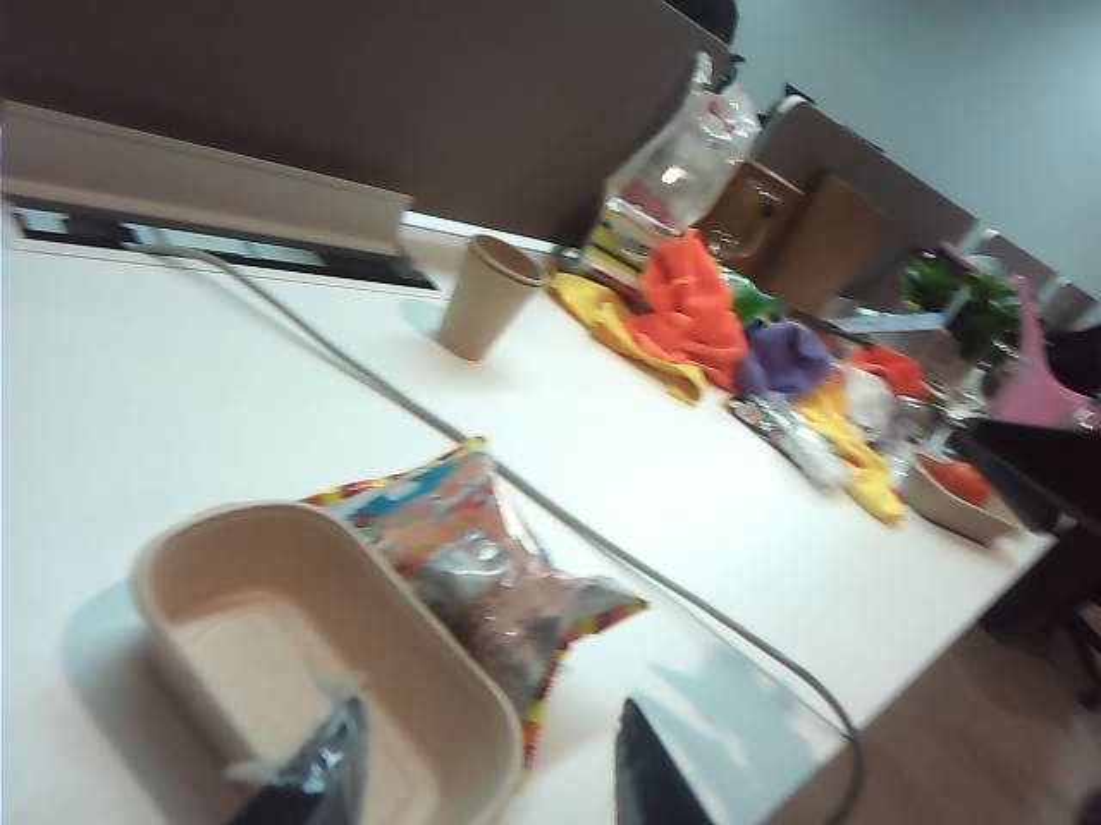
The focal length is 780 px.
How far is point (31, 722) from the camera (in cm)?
30.4
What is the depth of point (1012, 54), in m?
3.246
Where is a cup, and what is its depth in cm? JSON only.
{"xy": [499, 275], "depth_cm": 67.9}
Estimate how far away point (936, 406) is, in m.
1.289
